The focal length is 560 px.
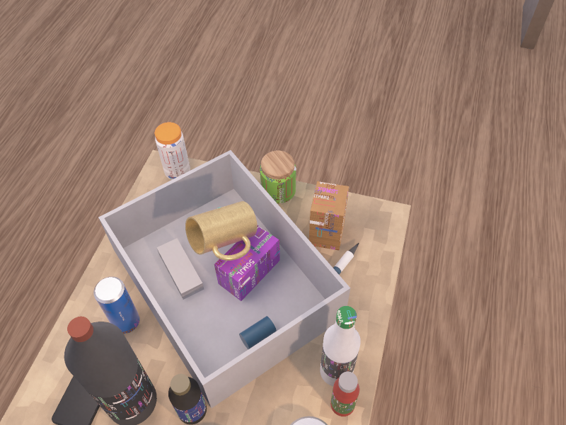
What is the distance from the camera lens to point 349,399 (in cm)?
91.2

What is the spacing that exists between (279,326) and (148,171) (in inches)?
19.59

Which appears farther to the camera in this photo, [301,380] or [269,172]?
[269,172]

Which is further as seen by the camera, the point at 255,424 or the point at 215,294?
the point at 215,294

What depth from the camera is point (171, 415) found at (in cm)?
98.7

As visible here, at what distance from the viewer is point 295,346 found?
1034 millimetres

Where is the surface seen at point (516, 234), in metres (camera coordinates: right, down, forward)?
(0.811, 0.075, 1.958)

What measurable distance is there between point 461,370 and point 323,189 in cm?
88.3

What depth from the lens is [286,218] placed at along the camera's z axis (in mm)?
1083

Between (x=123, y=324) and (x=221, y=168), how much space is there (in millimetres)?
377

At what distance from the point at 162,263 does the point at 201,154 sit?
42.48 inches

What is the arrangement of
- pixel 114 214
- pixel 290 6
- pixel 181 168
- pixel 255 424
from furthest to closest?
pixel 290 6 → pixel 181 168 → pixel 114 214 → pixel 255 424

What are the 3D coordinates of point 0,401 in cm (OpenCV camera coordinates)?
(-82.0, 54.7, 163.8)

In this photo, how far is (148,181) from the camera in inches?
50.98

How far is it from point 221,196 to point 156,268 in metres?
0.221

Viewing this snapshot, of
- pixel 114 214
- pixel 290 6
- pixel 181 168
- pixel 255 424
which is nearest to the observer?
pixel 255 424

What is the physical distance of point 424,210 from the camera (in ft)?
6.636

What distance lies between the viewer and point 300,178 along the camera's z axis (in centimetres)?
211.5

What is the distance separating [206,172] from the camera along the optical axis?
117.8 centimetres

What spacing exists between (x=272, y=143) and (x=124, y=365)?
1498mm

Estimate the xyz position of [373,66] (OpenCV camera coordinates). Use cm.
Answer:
(39.6, -64.2, 248.1)

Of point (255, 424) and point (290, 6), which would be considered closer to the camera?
point (255, 424)

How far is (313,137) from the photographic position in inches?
87.98
